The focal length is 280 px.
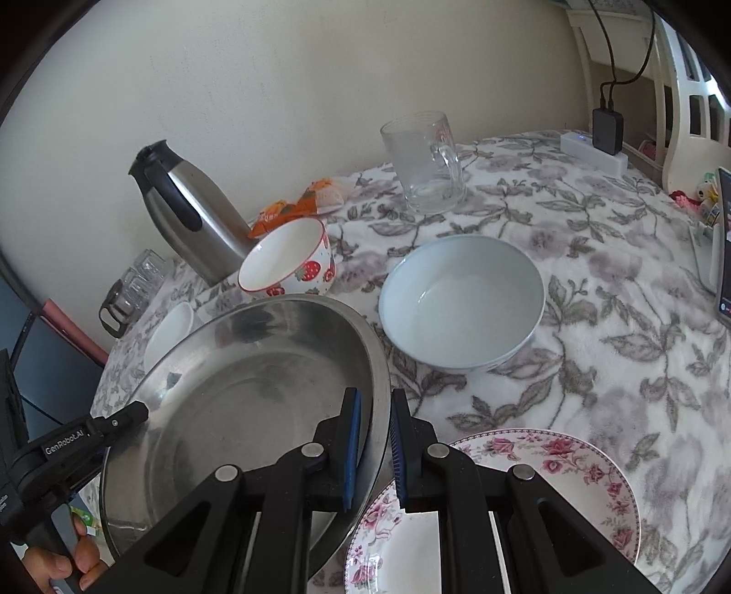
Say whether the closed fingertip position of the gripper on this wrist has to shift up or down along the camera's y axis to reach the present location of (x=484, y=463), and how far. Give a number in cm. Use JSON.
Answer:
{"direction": "down", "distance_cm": 5.1}

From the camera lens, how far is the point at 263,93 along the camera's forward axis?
364 mm

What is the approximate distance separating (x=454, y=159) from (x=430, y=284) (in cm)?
16.3

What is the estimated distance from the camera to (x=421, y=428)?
9.2 centimetres

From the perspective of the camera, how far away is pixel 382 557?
132 mm

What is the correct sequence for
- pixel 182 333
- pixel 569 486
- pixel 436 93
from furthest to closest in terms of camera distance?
pixel 436 93, pixel 182 333, pixel 569 486

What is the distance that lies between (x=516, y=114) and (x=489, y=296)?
1.564 ft

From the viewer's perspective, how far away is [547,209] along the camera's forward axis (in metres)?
0.255

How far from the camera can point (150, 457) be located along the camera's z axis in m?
0.163

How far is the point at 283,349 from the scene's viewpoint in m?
0.202

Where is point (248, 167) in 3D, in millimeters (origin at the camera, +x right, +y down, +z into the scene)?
(-257, -325, 484)

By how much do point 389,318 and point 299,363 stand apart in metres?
0.070

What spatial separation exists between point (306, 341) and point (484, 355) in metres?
0.126

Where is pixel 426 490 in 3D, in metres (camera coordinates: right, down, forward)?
(0.015, 0.046, 0.066)

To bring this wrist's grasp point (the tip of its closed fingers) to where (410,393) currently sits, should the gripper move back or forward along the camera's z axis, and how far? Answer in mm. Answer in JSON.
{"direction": "forward", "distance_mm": 74}

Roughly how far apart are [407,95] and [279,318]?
1.540 ft

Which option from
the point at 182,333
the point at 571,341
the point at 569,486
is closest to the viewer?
the point at 569,486

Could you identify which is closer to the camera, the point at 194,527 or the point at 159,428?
the point at 194,527

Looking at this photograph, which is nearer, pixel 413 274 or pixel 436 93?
pixel 413 274

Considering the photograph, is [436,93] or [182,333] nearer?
[182,333]

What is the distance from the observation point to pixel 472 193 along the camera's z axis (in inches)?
12.43

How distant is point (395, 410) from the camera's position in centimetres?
10.4

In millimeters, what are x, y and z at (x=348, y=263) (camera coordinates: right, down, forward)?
(-26, -69, 322)

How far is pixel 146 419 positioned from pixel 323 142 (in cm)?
52.9

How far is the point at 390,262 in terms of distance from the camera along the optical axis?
0.296 meters

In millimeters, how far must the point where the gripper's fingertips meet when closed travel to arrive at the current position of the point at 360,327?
39

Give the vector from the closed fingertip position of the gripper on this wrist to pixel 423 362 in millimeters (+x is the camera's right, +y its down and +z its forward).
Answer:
(29, -14, 29)
